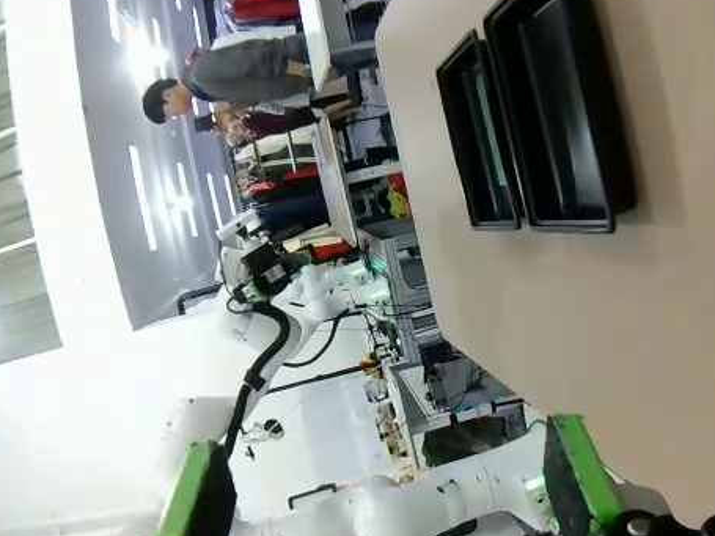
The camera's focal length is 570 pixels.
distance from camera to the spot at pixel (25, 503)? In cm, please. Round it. 385 centimetres
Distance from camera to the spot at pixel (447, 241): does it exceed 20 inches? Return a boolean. True
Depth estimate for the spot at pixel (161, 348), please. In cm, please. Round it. 416 centimetres
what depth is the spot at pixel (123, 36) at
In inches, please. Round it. 203 inches
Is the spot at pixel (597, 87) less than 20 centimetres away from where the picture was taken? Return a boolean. False
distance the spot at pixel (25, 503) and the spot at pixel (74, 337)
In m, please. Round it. 1.48 metres
